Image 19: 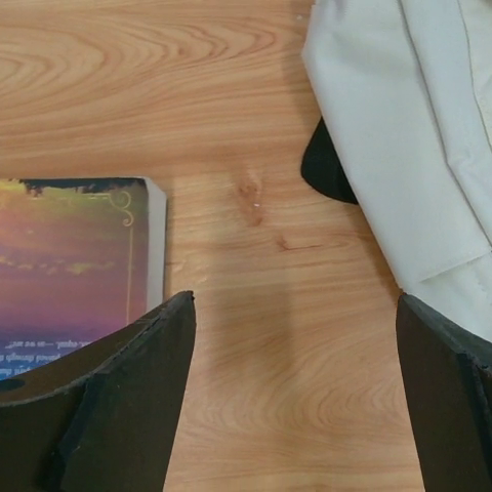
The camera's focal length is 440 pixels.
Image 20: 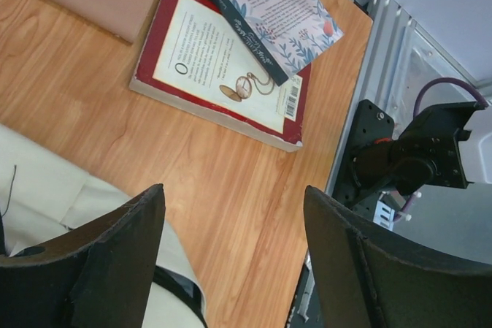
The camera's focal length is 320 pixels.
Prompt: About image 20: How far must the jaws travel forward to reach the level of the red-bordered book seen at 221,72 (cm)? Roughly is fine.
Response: Around 20 centimeters forward.

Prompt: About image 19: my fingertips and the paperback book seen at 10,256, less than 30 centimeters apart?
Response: yes

